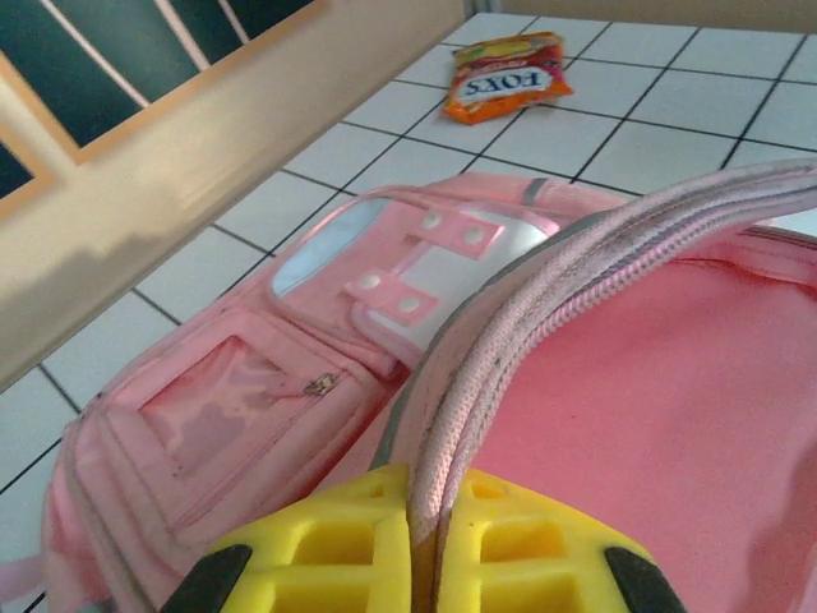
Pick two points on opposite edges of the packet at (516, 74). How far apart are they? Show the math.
Real span ≈ 11.9 cm
Edge pixels: (450, 88), (562, 65)
Span in the image = √((562 − 450)² + (88 − 65)²) = 114 px
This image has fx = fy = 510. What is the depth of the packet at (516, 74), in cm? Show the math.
Distance = focal length × real span ÷ span in the image = 510 × 11.9 ÷ 114 = 53.2 cm
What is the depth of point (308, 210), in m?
0.497
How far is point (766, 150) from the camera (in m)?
0.410
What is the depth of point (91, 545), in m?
0.228
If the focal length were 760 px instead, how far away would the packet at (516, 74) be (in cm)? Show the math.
Distance = focal length × real span ÷ span in the image = 760 × 11.9 ÷ 114 = 79.3 cm
